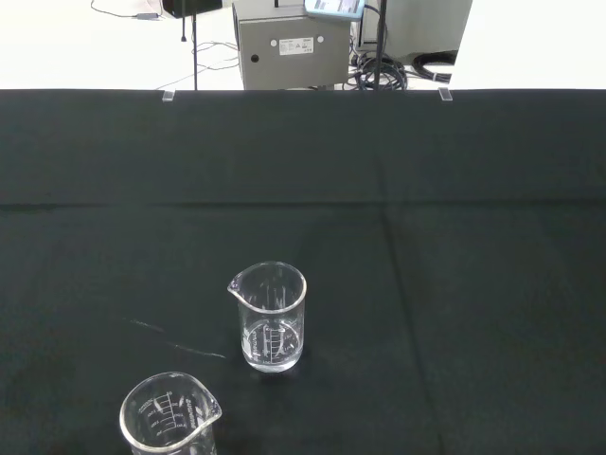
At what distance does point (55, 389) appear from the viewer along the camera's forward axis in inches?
22.68

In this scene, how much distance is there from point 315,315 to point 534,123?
57.6cm

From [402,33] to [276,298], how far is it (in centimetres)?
236.9

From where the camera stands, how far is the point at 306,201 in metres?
0.815

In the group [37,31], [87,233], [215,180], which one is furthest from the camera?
[37,31]

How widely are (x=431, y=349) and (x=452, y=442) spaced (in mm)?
106

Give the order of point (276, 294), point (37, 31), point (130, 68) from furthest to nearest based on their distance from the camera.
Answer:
point (37, 31) → point (130, 68) → point (276, 294)

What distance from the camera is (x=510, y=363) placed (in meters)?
0.611

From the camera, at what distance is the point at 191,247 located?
0.737m

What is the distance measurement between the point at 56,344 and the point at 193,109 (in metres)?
0.515

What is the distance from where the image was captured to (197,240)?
74.8cm

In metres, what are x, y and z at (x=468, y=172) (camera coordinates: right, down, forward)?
(0.246, -0.084, 0.876)

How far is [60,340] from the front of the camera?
62.1cm

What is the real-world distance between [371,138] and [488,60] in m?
1.006

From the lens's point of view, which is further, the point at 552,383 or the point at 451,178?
the point at 451,178

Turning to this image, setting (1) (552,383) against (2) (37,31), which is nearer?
(1) (552,383)

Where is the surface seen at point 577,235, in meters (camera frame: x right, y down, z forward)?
(0.358, 0.009, 0.770)

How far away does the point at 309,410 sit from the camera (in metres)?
0.563

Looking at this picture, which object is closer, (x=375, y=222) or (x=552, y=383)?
(x=552, y=383)

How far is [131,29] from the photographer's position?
293.7cm

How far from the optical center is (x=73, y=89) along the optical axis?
1.047m

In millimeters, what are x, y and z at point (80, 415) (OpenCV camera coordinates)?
(-213, 178, 554)

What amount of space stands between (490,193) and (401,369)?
1.149 ft
